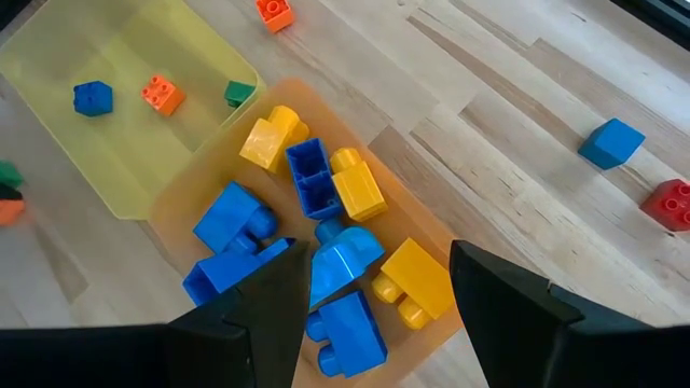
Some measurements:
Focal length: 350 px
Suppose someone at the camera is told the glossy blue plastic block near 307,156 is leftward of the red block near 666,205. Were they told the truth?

yes

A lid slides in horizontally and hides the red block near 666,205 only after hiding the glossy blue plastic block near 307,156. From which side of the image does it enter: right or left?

left

